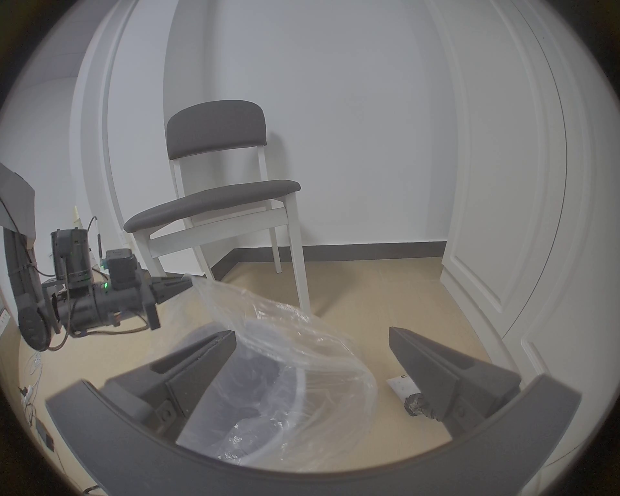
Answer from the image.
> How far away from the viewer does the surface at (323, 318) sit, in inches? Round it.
21
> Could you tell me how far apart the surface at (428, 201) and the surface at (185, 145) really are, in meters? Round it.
1.07
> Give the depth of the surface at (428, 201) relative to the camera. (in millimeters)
688
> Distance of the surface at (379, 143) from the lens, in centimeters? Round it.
62
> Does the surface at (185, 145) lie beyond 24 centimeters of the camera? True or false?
true
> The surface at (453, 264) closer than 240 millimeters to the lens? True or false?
false
